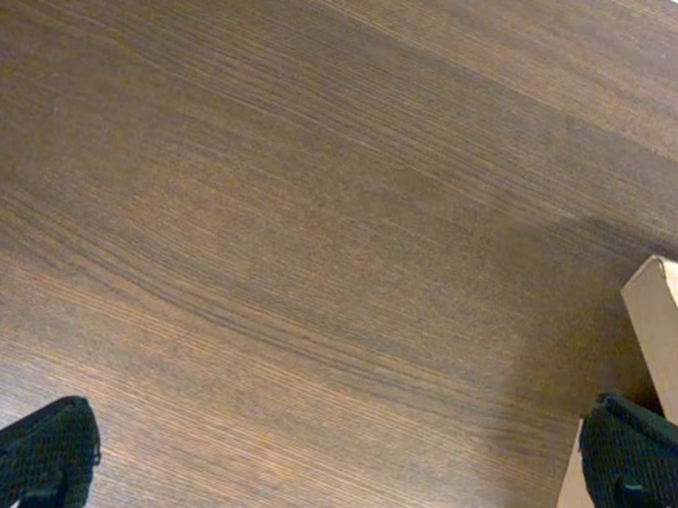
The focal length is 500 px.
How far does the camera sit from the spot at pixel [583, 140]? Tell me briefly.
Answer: I'd estimate 41.5 cm.
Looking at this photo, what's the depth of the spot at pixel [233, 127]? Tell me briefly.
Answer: Close to 38.8 cm.
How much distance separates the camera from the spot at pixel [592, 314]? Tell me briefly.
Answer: 39.3 cm or so.
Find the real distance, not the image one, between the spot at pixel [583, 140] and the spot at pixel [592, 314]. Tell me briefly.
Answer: Somewhere around 14.6 cm.
